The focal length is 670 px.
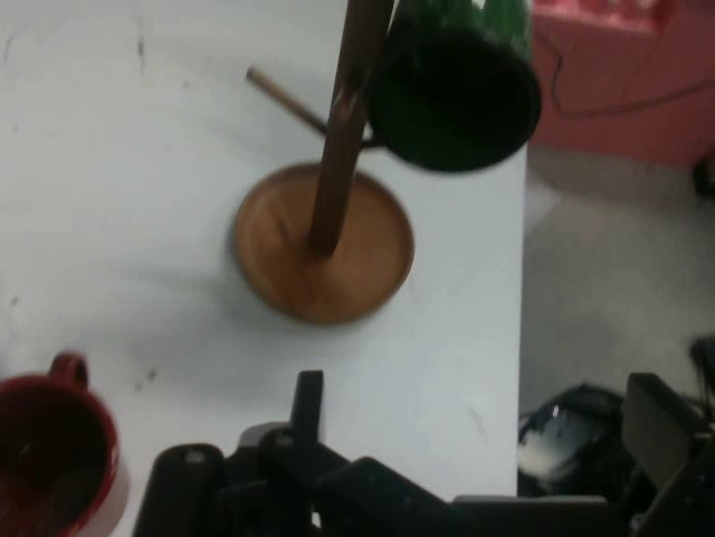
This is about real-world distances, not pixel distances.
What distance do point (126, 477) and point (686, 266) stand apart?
1241mm

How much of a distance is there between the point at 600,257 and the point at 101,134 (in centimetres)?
103.4

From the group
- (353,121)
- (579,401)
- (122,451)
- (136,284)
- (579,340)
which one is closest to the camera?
(353,121)

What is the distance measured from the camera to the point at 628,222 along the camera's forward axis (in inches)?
55.32

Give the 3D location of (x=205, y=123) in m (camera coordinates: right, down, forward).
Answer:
(-0.142, -0.134, 0.628)

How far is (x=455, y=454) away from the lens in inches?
19.85

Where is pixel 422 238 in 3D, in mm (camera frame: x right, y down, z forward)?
(57, -26, 598)

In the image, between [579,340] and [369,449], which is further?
[579,340]

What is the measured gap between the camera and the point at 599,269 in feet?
4.38

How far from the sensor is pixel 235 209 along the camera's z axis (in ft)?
1.92

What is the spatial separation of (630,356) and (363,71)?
1.04 metres

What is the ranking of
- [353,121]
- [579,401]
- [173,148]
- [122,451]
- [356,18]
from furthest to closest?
[579,401] > [173,148] > [122,451] > [353,121] > [356,18]

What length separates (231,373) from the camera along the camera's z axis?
51.1cm

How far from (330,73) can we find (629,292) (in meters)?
0.88

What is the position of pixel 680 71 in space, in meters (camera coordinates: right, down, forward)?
(0.601, -0.367, 1.272)

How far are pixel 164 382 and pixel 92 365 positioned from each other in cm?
5.4

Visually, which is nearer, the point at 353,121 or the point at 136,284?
the point at 353,121

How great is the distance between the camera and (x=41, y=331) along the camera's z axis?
1.665ft

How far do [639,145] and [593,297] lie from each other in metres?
0.39

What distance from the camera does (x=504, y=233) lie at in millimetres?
615

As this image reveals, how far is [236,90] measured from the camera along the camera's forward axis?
65.4cm

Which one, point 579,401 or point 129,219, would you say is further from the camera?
point 579,401

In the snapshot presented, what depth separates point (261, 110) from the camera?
2.121 ft
